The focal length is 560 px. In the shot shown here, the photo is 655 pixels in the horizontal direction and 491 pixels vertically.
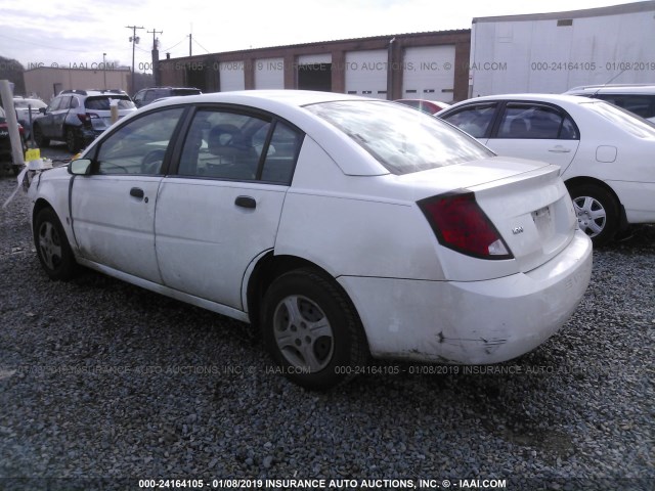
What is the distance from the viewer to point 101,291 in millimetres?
4477

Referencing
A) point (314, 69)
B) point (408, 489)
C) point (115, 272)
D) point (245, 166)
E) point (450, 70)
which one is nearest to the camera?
point (408, 489)

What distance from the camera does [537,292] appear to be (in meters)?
2.51

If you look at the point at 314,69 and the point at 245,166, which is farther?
the point at 314,69

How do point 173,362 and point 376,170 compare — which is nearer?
point 376,170

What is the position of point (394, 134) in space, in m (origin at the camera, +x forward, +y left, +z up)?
(3.14, -0.38, 0.63)

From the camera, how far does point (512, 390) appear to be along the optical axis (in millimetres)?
2990

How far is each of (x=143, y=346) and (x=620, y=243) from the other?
16.4 feet

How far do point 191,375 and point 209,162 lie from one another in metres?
1.26

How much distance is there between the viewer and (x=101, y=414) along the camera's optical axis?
276 centimetres

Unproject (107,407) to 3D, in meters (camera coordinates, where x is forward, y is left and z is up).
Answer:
(2.82, 1.11, -0.82)

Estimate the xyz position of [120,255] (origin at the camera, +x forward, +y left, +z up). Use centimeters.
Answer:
(384, 143, -7)

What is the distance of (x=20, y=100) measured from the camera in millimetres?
20688

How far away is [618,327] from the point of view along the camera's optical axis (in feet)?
12.3

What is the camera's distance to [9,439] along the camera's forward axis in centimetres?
256

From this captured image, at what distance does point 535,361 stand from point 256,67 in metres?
37.2

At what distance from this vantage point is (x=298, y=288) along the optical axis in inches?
110

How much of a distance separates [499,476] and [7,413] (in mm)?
2360

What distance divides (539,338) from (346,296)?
0.92m

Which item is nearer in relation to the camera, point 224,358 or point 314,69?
point 224,358

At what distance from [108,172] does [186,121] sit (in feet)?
2.82

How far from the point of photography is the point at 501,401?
2.89 meters

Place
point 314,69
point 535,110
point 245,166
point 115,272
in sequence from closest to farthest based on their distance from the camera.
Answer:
point 245,166, point 115,272, point 535,110, point 314,69
